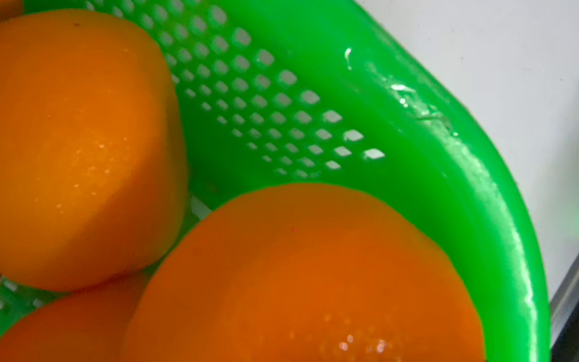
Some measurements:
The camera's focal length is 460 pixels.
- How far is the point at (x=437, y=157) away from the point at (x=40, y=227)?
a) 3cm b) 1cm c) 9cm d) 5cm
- c
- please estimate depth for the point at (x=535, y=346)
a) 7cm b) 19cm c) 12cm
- c
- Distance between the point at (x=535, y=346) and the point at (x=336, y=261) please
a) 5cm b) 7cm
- b
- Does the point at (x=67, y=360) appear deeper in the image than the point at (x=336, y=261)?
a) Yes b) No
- a
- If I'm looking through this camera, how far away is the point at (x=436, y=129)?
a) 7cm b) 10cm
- b
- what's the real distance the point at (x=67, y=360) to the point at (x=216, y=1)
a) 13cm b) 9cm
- b
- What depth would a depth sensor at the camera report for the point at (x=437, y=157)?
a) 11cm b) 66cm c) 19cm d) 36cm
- a
